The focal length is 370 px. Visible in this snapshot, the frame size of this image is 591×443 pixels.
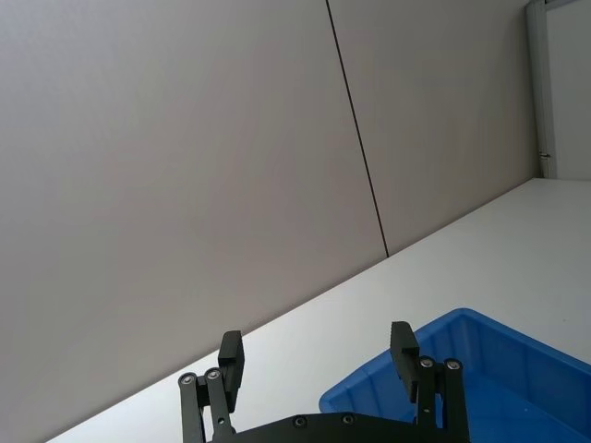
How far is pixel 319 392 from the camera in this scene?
40.3 centimetres

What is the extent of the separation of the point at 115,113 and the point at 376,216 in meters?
0.425

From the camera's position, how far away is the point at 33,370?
16.66 inches

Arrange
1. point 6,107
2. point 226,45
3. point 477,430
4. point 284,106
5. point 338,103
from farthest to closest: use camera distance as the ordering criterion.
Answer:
point 338,103, point 284,106, point 226,45, point 6,107, point 477,430

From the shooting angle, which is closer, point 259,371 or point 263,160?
point 259,371

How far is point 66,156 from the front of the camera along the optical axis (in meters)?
0.415

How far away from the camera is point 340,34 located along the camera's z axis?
1.794ft

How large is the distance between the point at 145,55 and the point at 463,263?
0.536 meters

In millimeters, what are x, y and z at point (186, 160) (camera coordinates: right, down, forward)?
(-144, -73, 474)

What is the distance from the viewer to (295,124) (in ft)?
1.771

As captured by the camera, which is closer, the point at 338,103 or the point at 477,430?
the point at 477,430

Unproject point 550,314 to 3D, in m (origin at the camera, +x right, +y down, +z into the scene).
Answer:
(0.294, 0.114, 0.417)

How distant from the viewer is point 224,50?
482mm

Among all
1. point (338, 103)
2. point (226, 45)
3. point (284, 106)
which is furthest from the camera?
point (338, 103)

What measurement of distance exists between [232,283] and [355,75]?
371 millimetres

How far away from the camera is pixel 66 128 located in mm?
414

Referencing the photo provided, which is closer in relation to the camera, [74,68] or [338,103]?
[74,68]

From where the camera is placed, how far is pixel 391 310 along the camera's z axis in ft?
1.660

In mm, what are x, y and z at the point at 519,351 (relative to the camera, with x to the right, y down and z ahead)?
(189, 115, 306)

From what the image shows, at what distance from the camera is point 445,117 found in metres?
0.659

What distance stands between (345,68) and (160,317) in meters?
0.453

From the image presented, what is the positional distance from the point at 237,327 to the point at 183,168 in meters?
0.245

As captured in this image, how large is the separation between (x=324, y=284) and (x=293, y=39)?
0.381m
